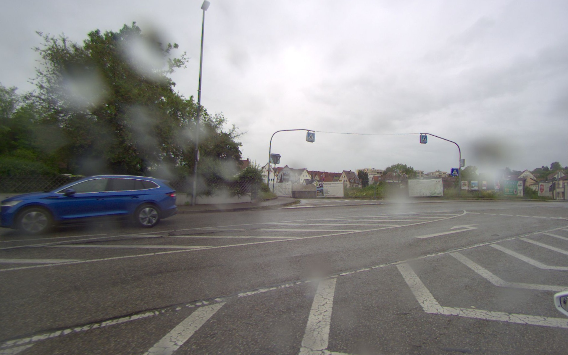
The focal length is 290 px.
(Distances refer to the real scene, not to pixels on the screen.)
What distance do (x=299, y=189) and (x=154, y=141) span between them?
83.1 ft

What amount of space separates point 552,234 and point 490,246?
11.2 ft

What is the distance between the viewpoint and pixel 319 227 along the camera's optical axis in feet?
30.2

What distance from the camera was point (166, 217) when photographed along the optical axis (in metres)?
9.54

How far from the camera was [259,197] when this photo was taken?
725 inches

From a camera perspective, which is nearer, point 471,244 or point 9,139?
point 471,244

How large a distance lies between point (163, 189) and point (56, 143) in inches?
427

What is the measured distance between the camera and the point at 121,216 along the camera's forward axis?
8820mm

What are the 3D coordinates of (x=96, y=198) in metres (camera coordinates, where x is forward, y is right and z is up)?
(8.51, -5.53, -0.52)

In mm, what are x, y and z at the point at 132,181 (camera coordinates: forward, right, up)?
(9221, -4877, -52)

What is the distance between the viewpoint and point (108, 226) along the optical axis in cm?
876

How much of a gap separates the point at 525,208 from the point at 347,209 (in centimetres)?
1102

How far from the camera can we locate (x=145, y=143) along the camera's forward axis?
544 inches

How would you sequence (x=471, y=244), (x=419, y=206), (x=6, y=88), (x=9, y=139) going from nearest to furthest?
(x=471, y=244) < (x=419, y=206) < (x=6, y=88) < (x=9, y=139)

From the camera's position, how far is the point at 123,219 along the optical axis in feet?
29.1

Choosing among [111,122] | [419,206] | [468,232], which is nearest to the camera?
[468,232]

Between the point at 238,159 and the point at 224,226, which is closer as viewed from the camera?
the point at 224,226

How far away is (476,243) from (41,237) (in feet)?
35.9

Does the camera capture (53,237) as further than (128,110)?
No

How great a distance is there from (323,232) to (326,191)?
27.2 m

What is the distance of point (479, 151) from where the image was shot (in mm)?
29992

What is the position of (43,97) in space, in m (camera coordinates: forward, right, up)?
(14.10, -11.75, 3.84)

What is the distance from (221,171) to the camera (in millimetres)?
21165
